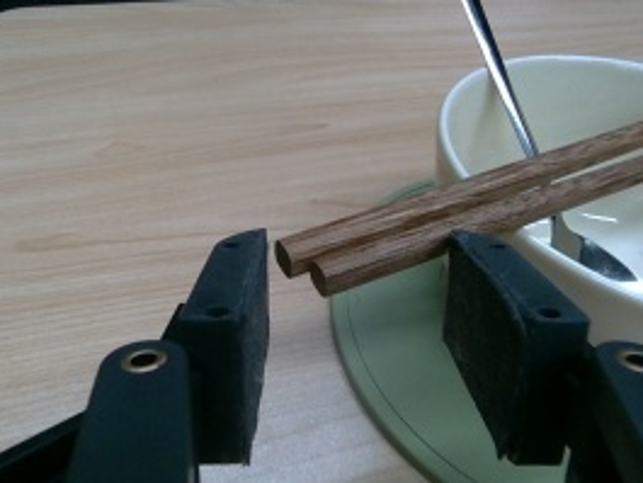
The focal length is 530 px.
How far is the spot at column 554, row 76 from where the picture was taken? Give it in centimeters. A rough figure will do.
19 centimeters.

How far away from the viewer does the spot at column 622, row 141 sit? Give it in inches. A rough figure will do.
6 inches.

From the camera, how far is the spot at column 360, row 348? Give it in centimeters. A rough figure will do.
17 centimeters.

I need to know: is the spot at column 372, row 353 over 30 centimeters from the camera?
No.

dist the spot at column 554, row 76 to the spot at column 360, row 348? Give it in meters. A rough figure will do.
0.12 meters.

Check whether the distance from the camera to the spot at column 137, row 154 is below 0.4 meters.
Yes.

